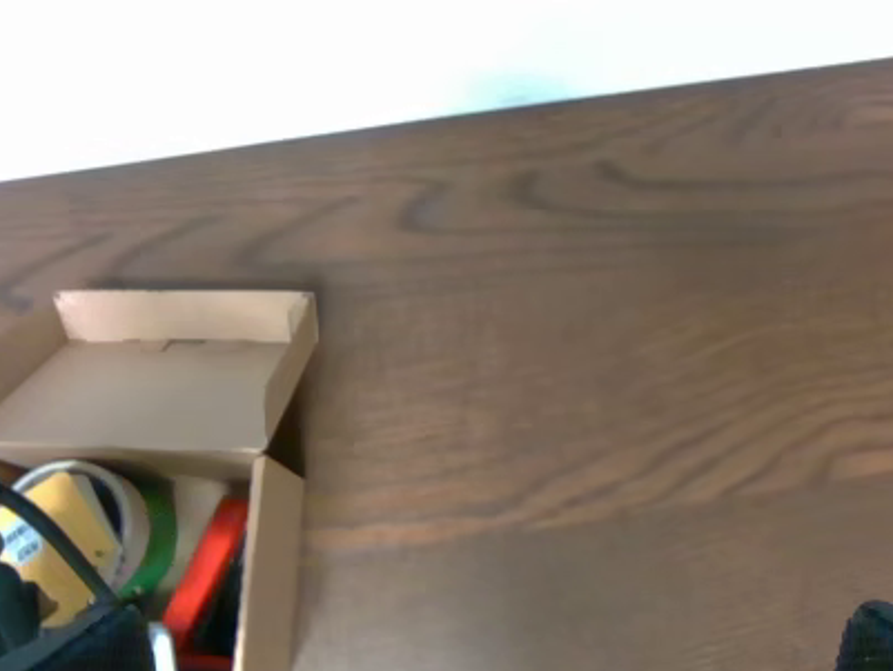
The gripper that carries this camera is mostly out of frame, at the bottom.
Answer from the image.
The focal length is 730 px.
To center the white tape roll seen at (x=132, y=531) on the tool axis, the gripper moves 22.5 centimetres left and 19.3 centimetres down.
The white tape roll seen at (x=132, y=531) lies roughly 42.1 centimetres from the fingertips.
